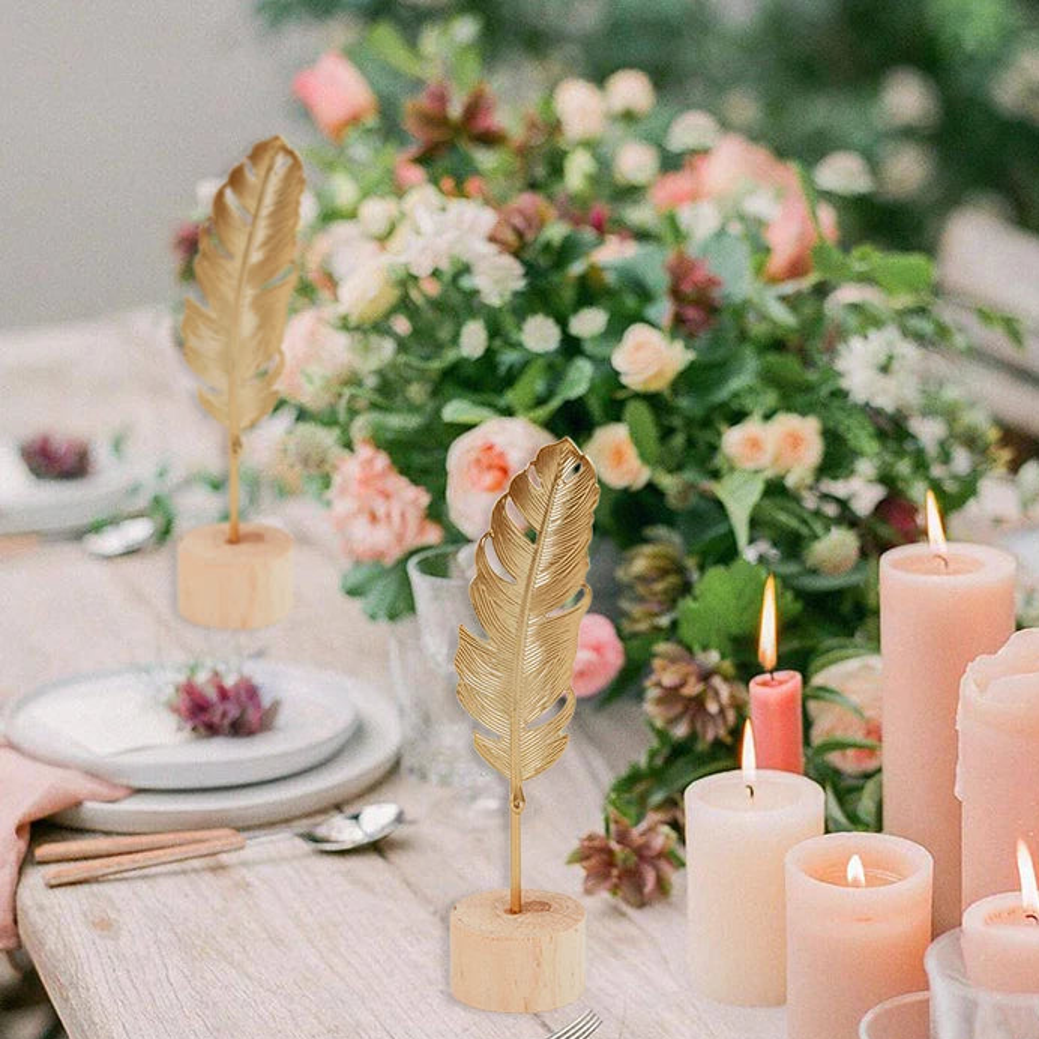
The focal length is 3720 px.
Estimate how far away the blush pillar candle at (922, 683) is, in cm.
188.3
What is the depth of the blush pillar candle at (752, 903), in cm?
188.3
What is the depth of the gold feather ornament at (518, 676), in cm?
181.4
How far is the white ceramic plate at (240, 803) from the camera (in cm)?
213.8
